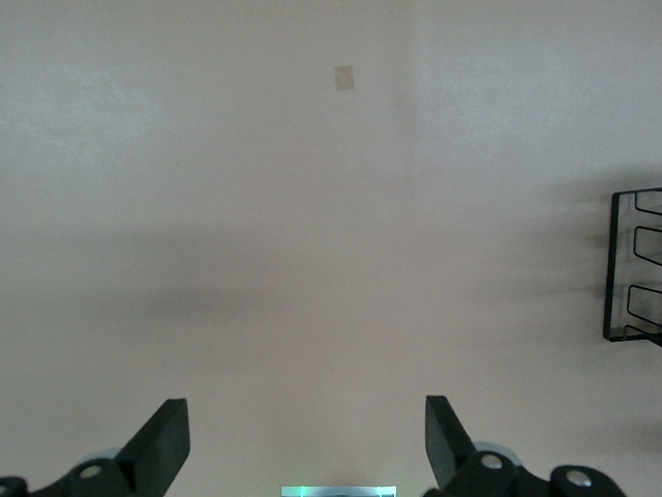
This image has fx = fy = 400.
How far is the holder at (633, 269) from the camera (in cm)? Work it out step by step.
Actual span ≈ 22.6 cm
Opposite edges: (632, 191), (632, 340)
Span in the image = 340 − 191 = 149 px
Distance from the camera = focal length × actual span / span in the image = 400 × 22.6 / 149 = 60.7 cm
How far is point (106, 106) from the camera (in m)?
0.531
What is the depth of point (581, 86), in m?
0.530
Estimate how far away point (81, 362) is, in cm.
61.2
